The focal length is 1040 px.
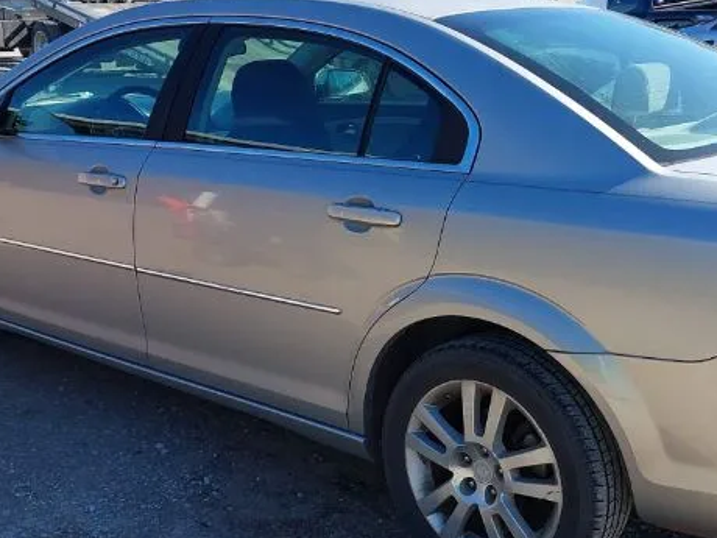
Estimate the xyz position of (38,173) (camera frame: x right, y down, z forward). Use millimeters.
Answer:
(-1224, -364, 4130)

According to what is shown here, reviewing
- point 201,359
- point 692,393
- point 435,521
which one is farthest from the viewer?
point 201,359

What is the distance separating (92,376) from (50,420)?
47cm

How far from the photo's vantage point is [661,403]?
8.15ft

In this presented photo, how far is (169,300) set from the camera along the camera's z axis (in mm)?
3680

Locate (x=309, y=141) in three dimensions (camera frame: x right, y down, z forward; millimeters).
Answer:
(-152, -403, 3326)

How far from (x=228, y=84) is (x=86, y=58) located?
0.86 m

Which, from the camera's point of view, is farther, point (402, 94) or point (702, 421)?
point (402, 94)

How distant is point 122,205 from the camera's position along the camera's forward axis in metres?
3.77

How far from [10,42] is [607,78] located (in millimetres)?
18568

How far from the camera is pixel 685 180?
2539mm

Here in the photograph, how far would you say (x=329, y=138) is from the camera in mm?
3276

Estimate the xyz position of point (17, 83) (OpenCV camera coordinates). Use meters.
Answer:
(-1.39, -0.76, 4.42)

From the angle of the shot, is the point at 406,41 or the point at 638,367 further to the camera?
the point at 406,41

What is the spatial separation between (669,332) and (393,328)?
85 cm

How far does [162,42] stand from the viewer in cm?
387

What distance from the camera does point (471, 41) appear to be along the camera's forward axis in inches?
120

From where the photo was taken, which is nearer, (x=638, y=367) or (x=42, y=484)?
(x=638, y=367)

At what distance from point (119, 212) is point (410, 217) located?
1308 mm

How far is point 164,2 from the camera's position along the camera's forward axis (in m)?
4.16

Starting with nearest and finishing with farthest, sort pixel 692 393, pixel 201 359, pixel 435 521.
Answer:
pixel 692 393 → pixel 435 521 → pixel 201 359

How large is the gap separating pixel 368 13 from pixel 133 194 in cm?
107

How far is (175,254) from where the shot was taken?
142 inches
